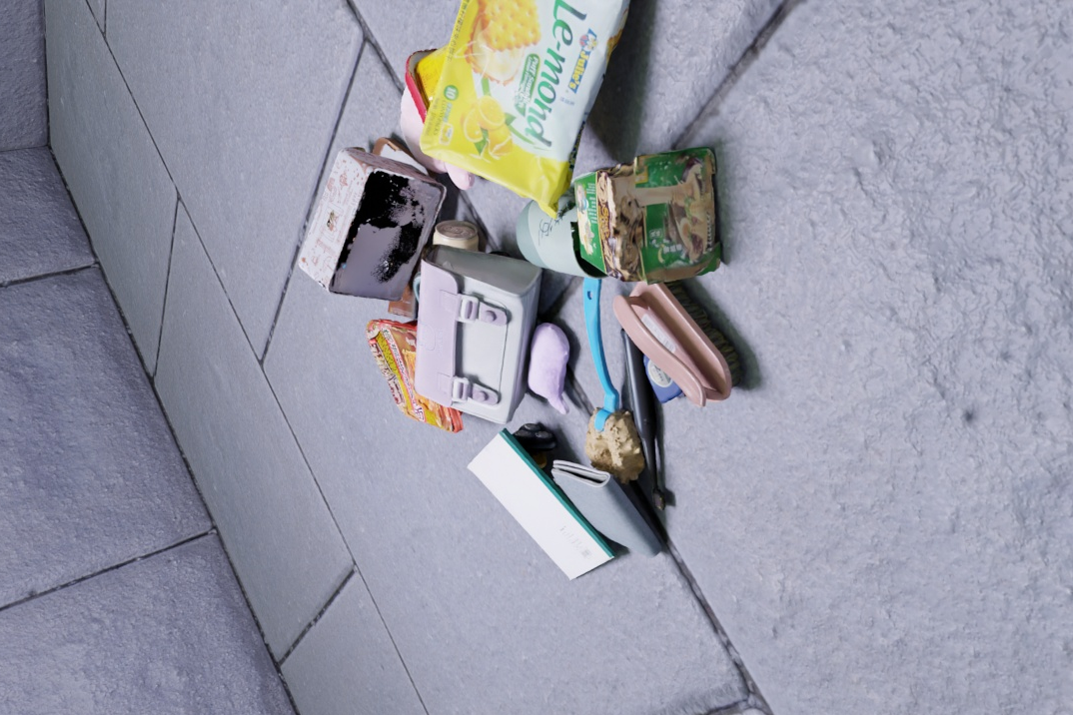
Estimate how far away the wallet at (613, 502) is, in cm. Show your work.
Edges: (565, 460), (652, 556)
Physical size across the view ≈ 15.1 cm
Size in pixels = √((652 − 565)² + (556 − 460)²) = 130 px
Focal length ≈ 920 px
Distance = focal length × physical size ÷ size in pixels = 920 × 15.1 ÷ 130 = 106.9 cm
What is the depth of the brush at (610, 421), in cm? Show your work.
Edges: (583, 280), (633, 481)
Physical size across the view ≈ 23.2 cm
Size in pixels = √((633 − 583)² + (481 − 280)²) = 207 px
Distance = focal length × physical size ÷ size in pixels = 920 × 23.2 ÷ 207 = 103.1 cm
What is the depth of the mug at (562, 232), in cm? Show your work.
Edges: (570, 187), (601, 278)
Physical size across the view ≈ 10.2 cm
Size in pixels = √((601 − 570)² + (278 − 187)²) = 96 px
Distance = focal length × physical size ÷ size in pixels = 920 × 10.2 ÷ 96 = 97.8 cm
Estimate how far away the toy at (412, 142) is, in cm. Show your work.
Edges: (401, 96), (470, 188)
Physical size across the view ≈ 14.4 cm
Size in pixels = √((470 − 401)² + (188 − 96)²) = 115 px
Distance = focal length × physical size ÷ size in pixels = 920 × 14.4 ÷ 115 = 115.2 cm
